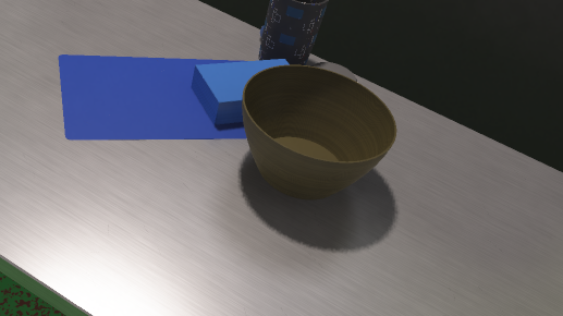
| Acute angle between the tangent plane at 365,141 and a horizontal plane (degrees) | 67 degrees |
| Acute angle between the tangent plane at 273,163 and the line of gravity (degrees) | 21 degrees |
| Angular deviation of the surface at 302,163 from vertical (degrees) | 12 degrees |
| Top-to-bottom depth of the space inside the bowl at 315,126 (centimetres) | 10 cm |
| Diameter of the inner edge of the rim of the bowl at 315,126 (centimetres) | 21 cm |
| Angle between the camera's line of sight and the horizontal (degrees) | 38 degrees |
